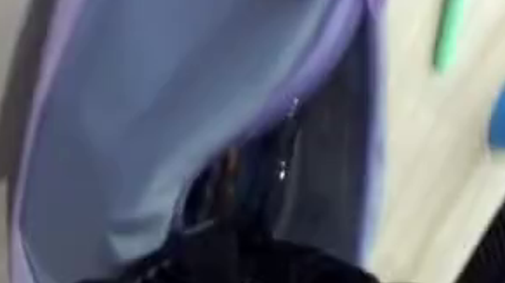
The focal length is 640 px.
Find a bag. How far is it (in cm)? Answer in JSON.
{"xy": [212, 61], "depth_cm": 17.0}
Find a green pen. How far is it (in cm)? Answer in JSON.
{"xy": [455, 18], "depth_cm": 36.3}
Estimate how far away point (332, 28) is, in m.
0.182
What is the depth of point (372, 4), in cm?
18.7
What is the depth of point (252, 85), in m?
0.166
